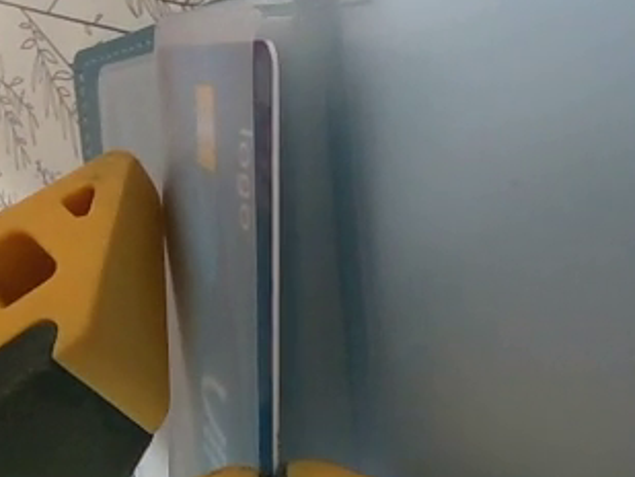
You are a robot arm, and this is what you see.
Check which of the credit card at (227, 233) and point (601, 130) is farther from the camera.
Options: point (601, 130) | the credit card at (227, 233)
the credit card at (227, 233)
hey which is further back, point (190, 46) or point (7, 83)
Options: point (7, 83) | point (190, 46)
point (7, 83)
Estimate the true distance between point (7, 83) and the credit card at (227, 233).
Options: 5 cm | 25 cm | 12 cm
12 cm
how far away is point (557, 179) from the camera in this shot
Options: 8 cm | 2 cm | 4 cm
8 cm
Along the viewing direction, how far away is point (118, 342)?
Options: 11 cm | 42 cm | 5 cm | 21 cm
11 cm
Out of point (200, 465) and point (68, 319), which one is the farther away?
Options: point (200, 465) | point (68, 319)
point (200, 465)
Now find how far point (190, 46) is from point (200, 465).
Options: 1 cm | 3 cm | 2 cm | 6 cm
6 cm
